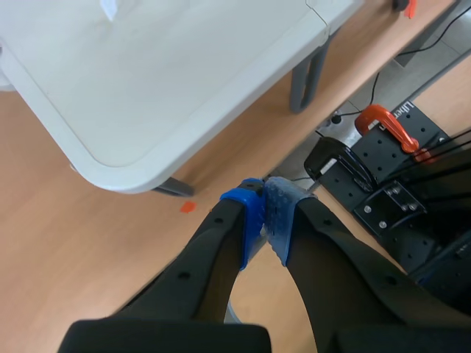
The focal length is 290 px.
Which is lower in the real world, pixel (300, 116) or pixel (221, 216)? pixel (300, 116)
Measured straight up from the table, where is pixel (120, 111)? 233 mm
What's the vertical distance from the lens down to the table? 480 mm
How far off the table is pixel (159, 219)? 0 mm
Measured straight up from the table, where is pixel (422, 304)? 412 mm
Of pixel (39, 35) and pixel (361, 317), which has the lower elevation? pixel (39, 35)
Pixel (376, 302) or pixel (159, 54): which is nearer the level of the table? pixel (159, 54)
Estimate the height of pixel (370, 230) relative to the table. 27 mm
